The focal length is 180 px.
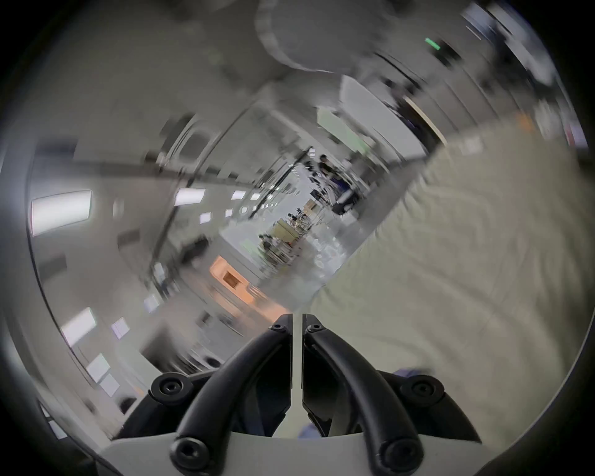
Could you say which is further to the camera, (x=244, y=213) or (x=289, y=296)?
(x=244, y=213)

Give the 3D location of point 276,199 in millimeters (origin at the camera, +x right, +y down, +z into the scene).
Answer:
(-881, -1633, 7245)

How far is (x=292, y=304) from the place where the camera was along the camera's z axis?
9.680ft

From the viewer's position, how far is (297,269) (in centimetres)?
449.5

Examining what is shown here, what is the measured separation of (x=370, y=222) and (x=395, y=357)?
2366 millimetres

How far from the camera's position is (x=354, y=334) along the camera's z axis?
0.51m

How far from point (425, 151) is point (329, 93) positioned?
500.0 cm

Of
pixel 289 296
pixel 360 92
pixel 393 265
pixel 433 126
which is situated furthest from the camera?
pixel 289 296

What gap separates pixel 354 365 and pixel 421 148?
312.3cm

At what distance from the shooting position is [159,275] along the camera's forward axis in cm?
574.8

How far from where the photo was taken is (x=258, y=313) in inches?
186.83

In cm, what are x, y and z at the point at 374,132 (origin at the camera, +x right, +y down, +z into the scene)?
(152.2, -212.1, 289.0)

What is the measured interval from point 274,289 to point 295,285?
1.65 meters

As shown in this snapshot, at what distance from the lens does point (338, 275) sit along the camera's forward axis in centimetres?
97.2

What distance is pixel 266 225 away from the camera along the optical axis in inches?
292.66

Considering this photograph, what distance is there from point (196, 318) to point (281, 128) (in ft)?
28.37

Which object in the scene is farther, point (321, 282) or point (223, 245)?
point (223, 245)

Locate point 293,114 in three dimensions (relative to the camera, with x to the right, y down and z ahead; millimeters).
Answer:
(-150, -4319, 5165)

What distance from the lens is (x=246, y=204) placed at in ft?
24.49

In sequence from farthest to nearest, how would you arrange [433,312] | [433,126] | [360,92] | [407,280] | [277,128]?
1. [277,128]
2. [360,92]
3. [433,126]
4. [407,280]
5. [433,312]

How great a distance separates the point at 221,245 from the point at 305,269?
4.68 metres

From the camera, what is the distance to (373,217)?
8.156 ft
